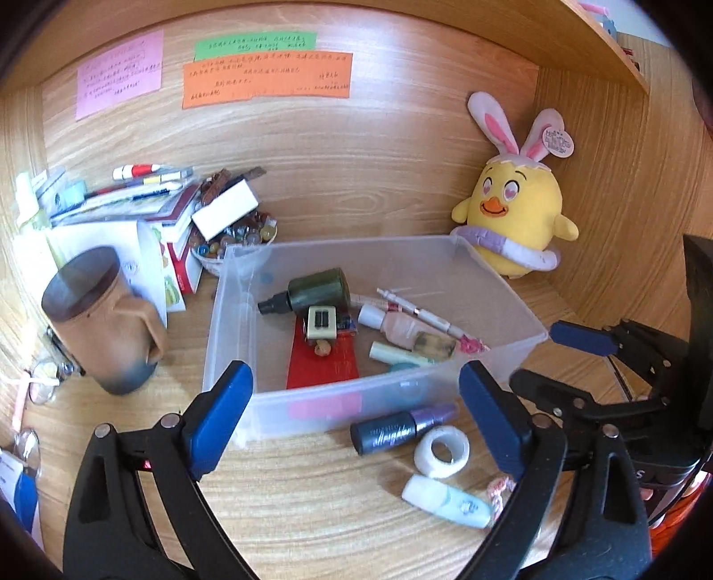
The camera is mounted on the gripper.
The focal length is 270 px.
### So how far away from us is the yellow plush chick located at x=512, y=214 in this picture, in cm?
Around 30.5 cm

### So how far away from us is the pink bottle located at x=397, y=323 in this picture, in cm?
Around 26.4 cm

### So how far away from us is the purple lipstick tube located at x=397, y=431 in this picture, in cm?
Around 17.5 cm

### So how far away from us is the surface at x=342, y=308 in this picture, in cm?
Around 26.0 cm

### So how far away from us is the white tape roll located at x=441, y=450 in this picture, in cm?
Around 18.4 cm

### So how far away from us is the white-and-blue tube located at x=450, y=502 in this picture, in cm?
Around 13.9 cm

